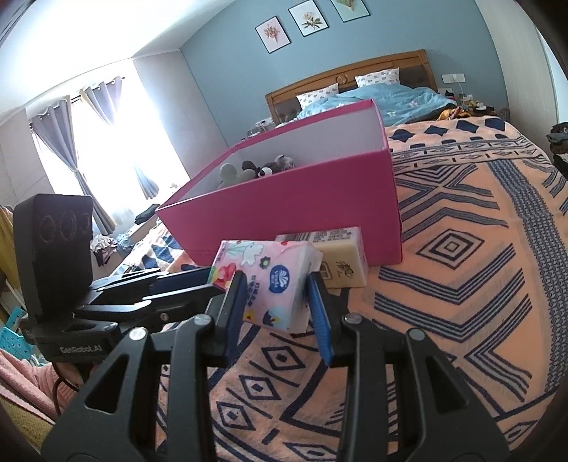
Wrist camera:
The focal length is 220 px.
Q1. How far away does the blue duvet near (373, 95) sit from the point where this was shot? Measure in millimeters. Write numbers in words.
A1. one thousand three hundred thirty-three millimetres

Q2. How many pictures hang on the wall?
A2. There are three pictures on the wall.

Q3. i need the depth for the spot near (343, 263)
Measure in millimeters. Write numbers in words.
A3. one hundred sixty millimetres

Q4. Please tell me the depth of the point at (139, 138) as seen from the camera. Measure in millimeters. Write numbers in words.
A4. two thousand one hundred thirty-five millimetres

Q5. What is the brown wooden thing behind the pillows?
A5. It is the headboard of a bed.

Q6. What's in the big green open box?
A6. The big open box is pink, with grey, soft-looking things inside.

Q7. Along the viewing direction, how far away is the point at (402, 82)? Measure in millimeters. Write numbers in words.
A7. one thousand three hundred sixty-one millimetres

